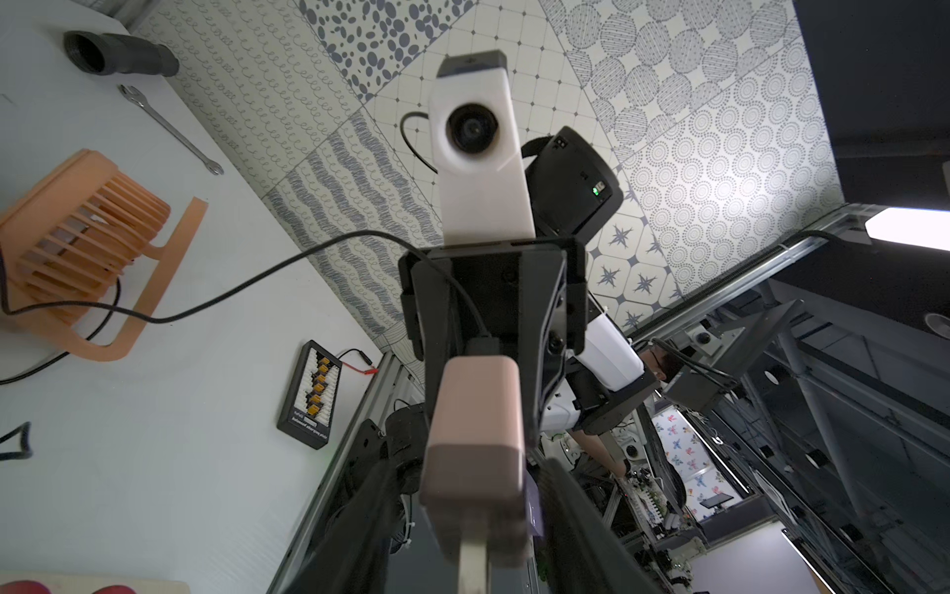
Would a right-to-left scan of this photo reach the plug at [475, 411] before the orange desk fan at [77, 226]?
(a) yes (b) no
a
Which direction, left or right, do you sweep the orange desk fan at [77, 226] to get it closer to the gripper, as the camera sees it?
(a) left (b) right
b
